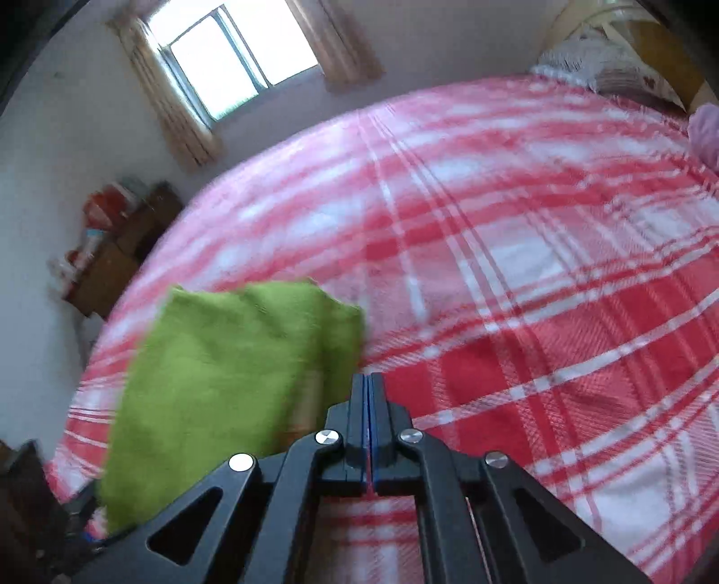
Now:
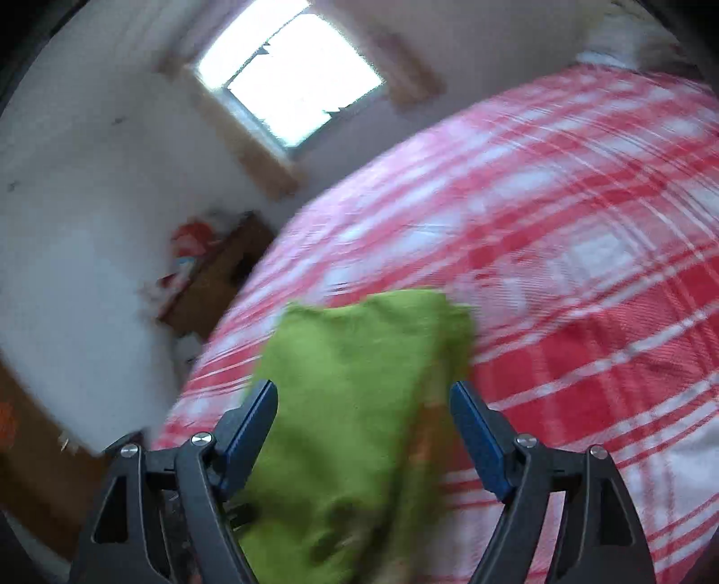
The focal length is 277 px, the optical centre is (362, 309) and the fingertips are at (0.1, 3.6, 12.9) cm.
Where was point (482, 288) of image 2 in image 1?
[377, 286]
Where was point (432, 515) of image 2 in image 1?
[320, 548]
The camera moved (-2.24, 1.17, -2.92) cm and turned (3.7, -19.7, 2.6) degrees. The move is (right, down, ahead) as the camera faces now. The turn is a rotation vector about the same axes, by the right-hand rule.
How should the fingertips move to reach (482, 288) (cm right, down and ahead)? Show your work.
In image 1: (377, 286)
Lens distortion: too large to triangulate
Depth ≈ 21.6 cm
Right of the camera ≈ 10.0 cm
Down from the camera ≈ -1.7 cm
Offset = (right, down, depth) - fingertips = (10.0, -1.7, 21.6) - (0.1, 3.6, 12.9) = (9.9, -5.3, 8.7) cm
Between the fingers? no
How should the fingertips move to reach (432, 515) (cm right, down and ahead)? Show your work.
In image 1: (320, 548)
Lens distortion: too large to triangulate
Depth ≈ 12.0 cm
Right of the camera ≈ 4.0 cm
Down from the camera ≈ 11.6 cm
Offset = (right, down, depth) - fingertips = (4.0, 11.6, 12.0) - (0.1, 3.6, 12.9) = (3.9, 8.0, -0.9) cm
Between the fingers? no
